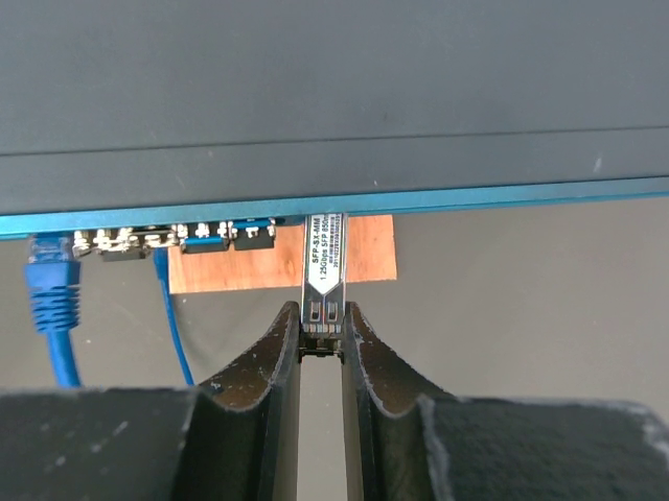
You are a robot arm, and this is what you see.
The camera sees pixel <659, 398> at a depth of 46.9 centimetres.
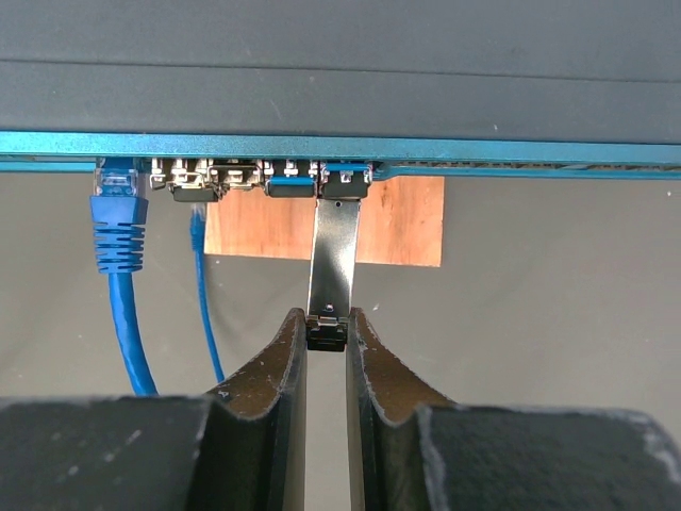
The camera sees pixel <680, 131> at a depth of 10.7 centimetres.
